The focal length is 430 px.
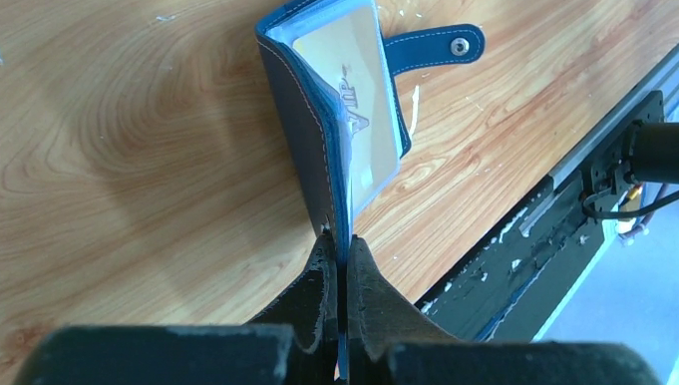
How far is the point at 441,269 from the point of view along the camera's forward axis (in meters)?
0.289

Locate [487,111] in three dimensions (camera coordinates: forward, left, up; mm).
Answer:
(300, -103, 57)

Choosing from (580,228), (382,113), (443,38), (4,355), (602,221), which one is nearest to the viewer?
(4,355)

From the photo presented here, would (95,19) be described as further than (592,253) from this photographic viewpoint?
No

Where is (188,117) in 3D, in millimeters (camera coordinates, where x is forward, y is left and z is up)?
(176, 61, 31)

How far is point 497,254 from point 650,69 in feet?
1.118

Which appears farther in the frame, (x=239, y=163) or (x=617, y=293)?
(x=617, y=293)

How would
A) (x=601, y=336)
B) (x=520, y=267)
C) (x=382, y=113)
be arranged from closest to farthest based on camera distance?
(x=382, y=113), (x=520, y=267), (x=601, y=336)

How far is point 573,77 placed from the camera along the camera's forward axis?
37.4 cm

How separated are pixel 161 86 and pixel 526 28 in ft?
0.888

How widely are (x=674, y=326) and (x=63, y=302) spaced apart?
0.834 m

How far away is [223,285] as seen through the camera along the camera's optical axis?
0.194 meters

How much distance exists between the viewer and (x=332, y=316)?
0.083 meters

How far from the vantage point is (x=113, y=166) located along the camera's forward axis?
0.529ft

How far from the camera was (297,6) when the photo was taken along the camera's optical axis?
0.179 meters

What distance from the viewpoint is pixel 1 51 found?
0.452 ft

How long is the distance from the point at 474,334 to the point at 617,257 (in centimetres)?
27.1

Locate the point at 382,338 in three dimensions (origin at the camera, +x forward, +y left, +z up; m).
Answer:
(0.070, -0.007, -0.024)

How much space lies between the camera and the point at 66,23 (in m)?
0.147

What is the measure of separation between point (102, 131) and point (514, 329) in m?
0.333

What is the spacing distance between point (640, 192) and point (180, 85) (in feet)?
1.697

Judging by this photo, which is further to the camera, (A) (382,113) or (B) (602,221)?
(B) (602,221)

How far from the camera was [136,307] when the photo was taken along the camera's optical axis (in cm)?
17.2
